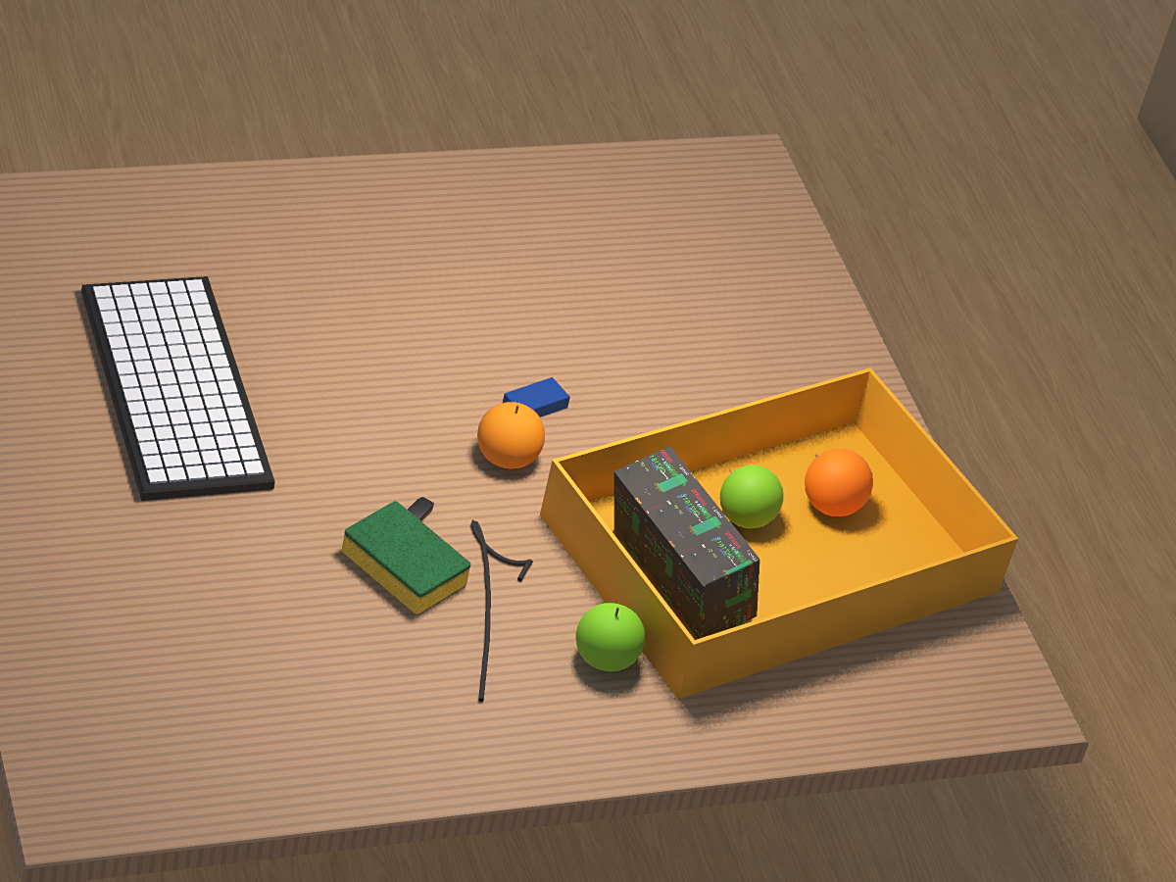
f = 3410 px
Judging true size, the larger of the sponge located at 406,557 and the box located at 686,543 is the box.
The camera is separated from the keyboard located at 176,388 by 3.35 m.
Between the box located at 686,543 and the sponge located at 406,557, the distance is 0.26 m.
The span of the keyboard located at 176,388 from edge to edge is 0.13 m.
